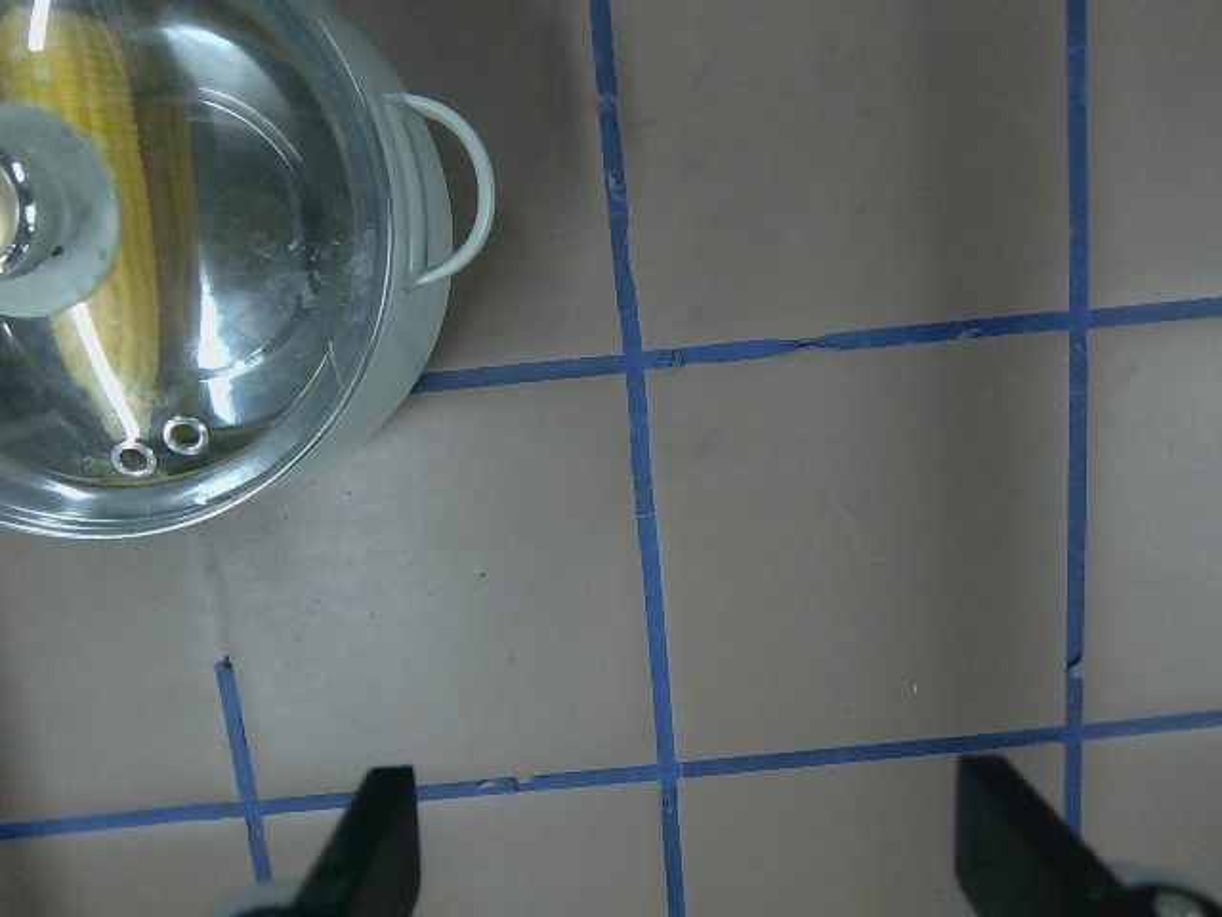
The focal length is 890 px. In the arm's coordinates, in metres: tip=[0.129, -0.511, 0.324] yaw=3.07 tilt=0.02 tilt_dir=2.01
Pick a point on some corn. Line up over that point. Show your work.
Corn: at (73, 77)
Where the gripper would land: (633, 490)
Error right in the image ≈ -0.225 m
Error up in the image ≈ 0.190 m
Image right, in the arm's axes = (cos(yaw), sin(yaw)) = (cos(3.07), sin(3.07)) = (-0.997, 0.072)
Image up, in the arm's axes = (-sin(yaw), cos(yaw)) = (-0.072, -0.997)
Move = error right * image right + error up * image up = -0.225 * (-0.997, 0.072) + 0.190 * (-0.072, -0.997) = (0.211, -0.206) m
Target = tip + move = (0.129, -0.511) + (0.211, -0.206) = (0.340, -0.717) m
Distance to move = sqrt(0.211^2 + (-0.206)^2) = 0.295 m
Lined up before the move (within 0.02 m)? 0.295 >= 0.02, so no
